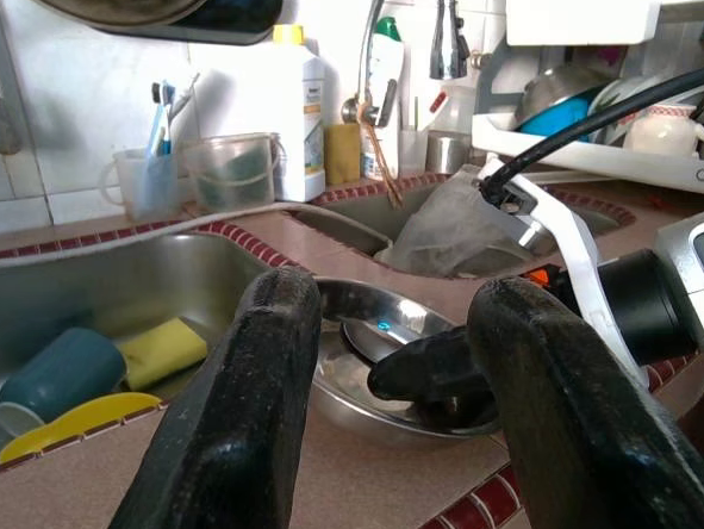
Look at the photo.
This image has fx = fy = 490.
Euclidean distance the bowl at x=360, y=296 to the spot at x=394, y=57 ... 51 centimetres
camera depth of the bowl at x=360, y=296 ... 33 centimetres
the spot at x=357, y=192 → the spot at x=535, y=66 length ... 46 centimetres
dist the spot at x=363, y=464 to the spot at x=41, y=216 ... 52 centimetres
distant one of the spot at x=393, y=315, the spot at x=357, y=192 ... the spot at x=357, y=192
